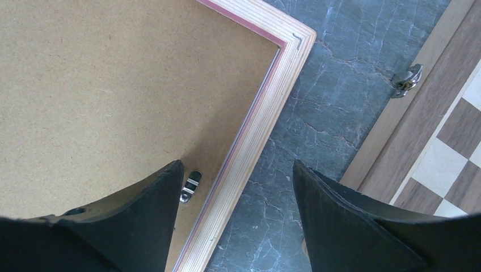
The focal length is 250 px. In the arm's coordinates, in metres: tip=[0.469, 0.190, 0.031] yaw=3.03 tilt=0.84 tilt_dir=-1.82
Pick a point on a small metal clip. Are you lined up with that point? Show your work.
Small metal clip: pixel (193, 181)
Going straight down, the gripper lands at: (234, 161)
Error right in the picture: about -0.027 m
Error up in the picture: about -0.013 m
Picture right, in the arm's axes = (cos(yaw), sin(yaw)) = (cos(3.03), sin(3.03)) = (-0.994, 0.111)
Picture up, in the arm's axes = (-sin(yaw), cos(yaw)) = (-0.111, -0.994)
Move = error right * picture right + error up * picture up = -0.027 * (-0.994, 0.111) + (-0.013) * (-0.111, -0.994) = (0.028, 0.010) m
Target = tip + move = (0.469, 0.190) + (0.028, 0.010) = (0.497, 0.200) m
Distance to move = sqrt(0.028^2 + 0.010^2) = 0.030 m
Lined up (within 0.02 m)? 0.030 >= 0.02, so no
